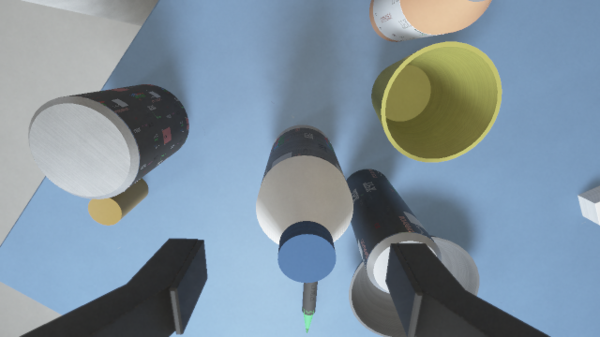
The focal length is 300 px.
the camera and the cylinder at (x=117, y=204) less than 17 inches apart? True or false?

true

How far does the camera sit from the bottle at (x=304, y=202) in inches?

6.8

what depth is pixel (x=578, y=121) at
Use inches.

12.1

